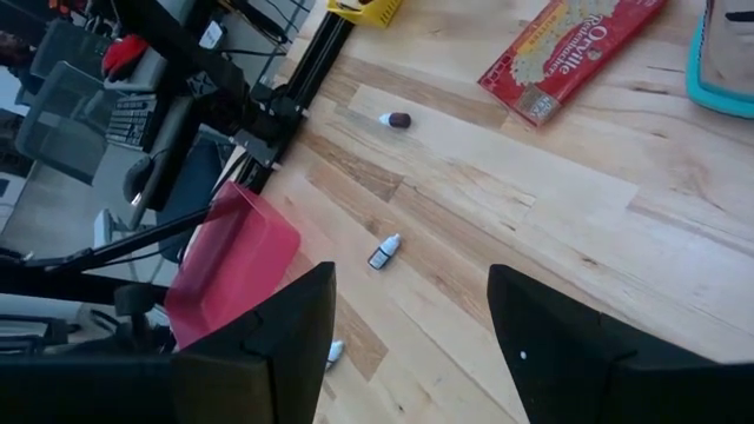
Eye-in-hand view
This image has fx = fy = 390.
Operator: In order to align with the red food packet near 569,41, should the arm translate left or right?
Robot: right
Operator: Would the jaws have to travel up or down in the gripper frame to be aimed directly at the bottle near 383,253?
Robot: down
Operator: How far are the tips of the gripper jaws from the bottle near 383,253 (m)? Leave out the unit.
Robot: 0.340
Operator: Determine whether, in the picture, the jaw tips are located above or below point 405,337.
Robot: Above
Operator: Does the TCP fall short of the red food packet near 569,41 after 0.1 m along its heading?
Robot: Yes
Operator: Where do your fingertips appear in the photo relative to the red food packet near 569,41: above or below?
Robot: Below
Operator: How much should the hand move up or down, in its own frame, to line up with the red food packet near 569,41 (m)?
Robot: 0.083 up
